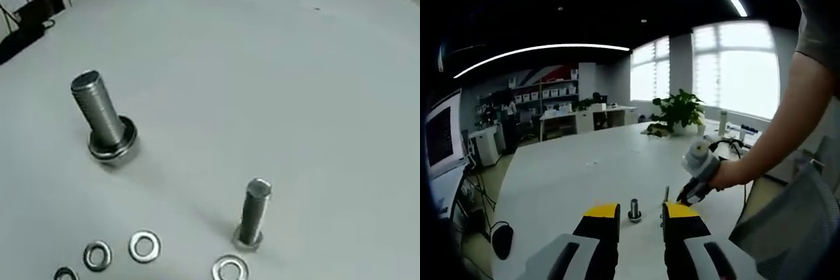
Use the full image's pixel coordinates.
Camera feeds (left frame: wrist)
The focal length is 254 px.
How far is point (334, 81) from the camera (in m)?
0.22
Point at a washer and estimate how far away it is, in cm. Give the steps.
Pixel: (230, 273)
Edges: (212, 273), (248, 273)
Size in pixels = 248 - 212 = 36 px
Real size: about 1.9 cm
Depth = focal length * real size / size in pixels = 254 * 1.9 / 36 = 13.4 cm
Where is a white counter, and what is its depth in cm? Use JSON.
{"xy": [361, 109], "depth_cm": 19.8}
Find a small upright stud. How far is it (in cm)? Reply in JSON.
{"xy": [254, 213], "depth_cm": 10.0}
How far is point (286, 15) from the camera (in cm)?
29.8
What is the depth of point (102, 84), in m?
0.12
